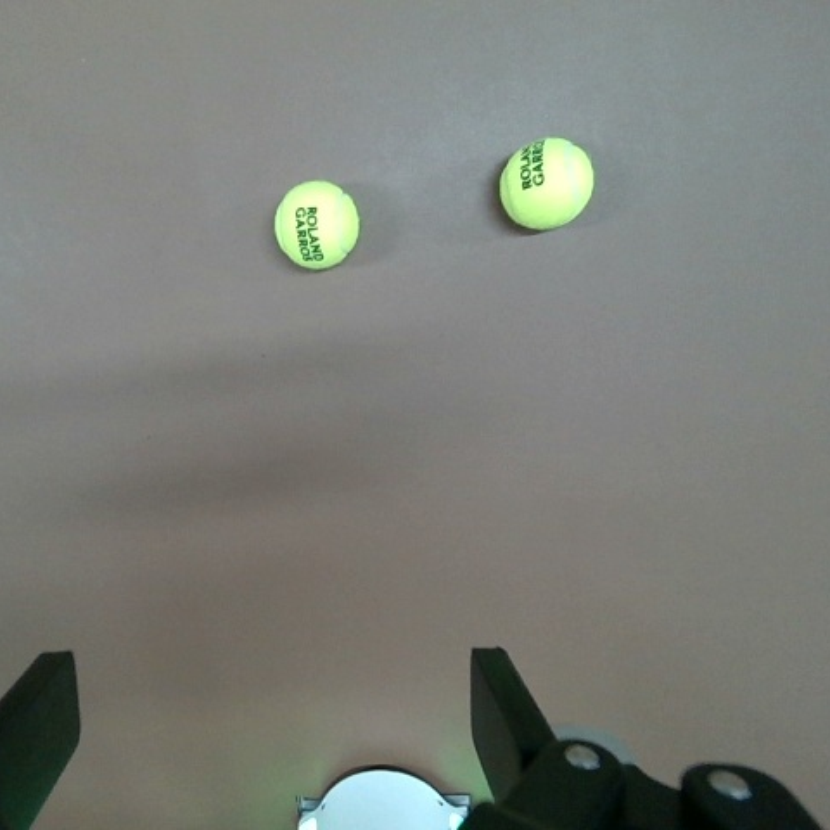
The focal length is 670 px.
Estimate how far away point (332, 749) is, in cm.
70.8
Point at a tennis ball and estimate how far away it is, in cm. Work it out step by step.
Location: (547, 180)
Edges: (516, 153), (577, 214)
Size in pixels = √((577 - 516)² + (214 - 153)²) = 86 px
Physical size ≈ 6.5 cm
Depth = focal length · physical size / size in pixels = 670 · 6.5 / 86 = 50.6 cm
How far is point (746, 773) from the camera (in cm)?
9.6
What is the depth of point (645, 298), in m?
0.56
